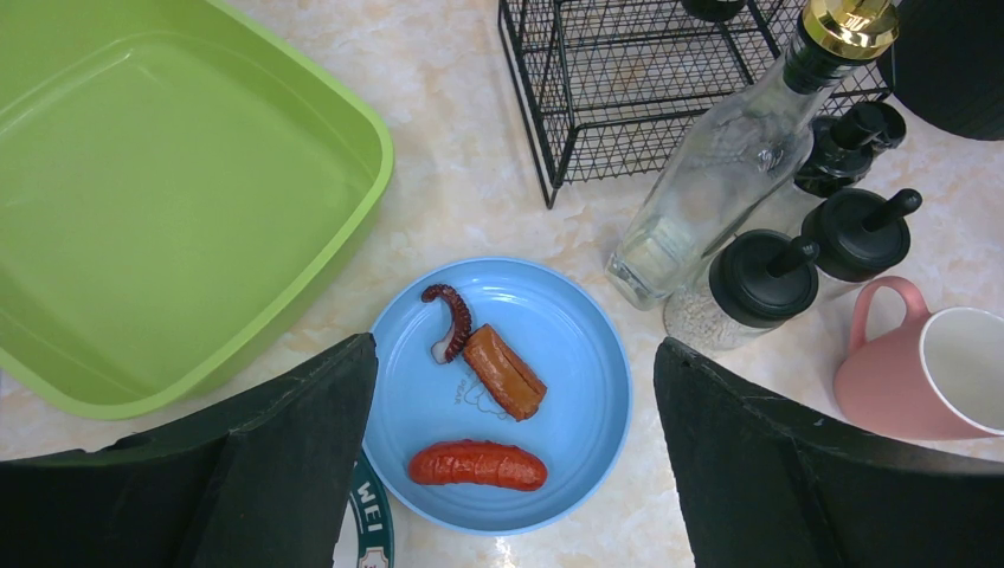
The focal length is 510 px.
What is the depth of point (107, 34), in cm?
45.6
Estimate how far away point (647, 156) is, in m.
0.482
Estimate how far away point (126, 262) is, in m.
0.405
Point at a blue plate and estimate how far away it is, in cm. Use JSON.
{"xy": [433, 405], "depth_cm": 37.9}
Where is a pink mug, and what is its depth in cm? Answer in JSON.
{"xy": [918, 383], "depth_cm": 31.8}
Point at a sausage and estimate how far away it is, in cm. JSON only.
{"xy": [451, 462], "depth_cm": 34.4}
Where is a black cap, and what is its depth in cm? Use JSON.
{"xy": [761, 277], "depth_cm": 31.8}
